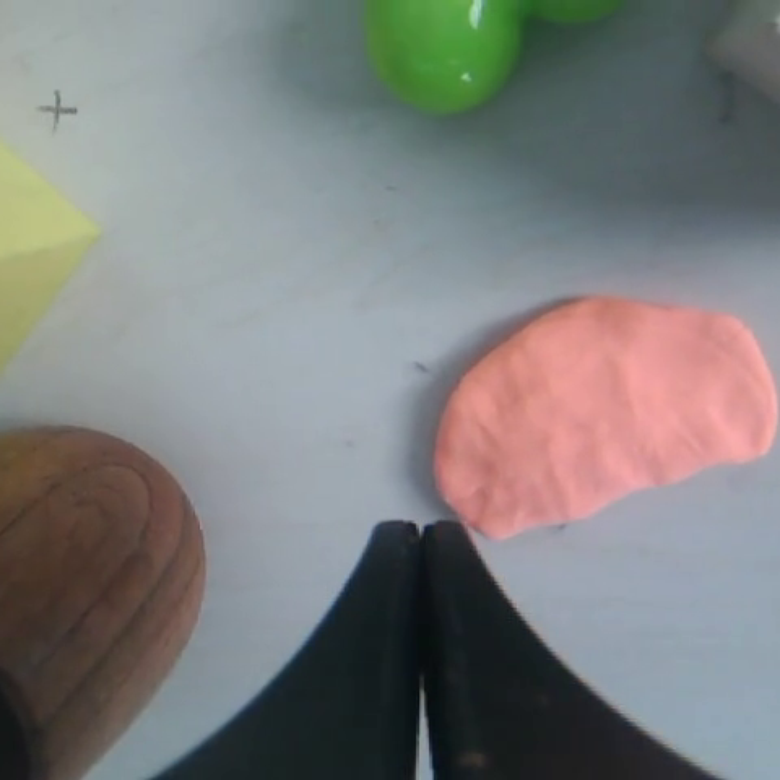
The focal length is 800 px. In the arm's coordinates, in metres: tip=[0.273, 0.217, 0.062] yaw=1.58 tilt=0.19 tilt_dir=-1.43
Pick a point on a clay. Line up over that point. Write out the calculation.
Clay: pixel (616, 397)
Where the gripper would land: (473, 397)
Offset right in the picture ≈ 0.031 m
Offset up in the picture ≈ 0.005 m
Picture right, in the arm's axes = (cos(yaw), sin(yaw)) = (cos(1.58), sin(1.58)) = (-0.009, 1.000)
Picture up, in the arm's axes = (-sin(yaw), cos(yaw)) = (-1.000, -0.009)
Move = offset right × picture right + offset up × picture up = 0.031 × (-0.009, 1.000) + 0.005 × (-1.000, -0.009) = (-0.005, 0.031) m
Goal = tip + move = (0.273, 0.217) + (-0.005, 0.031) = (0.268, 0.248) m
Length of the move = √((-0.005)² + 0.031²) = 0.031 m
Lined up before the move (within 0.02 m)? 0.031 ≥ 0.02, so no
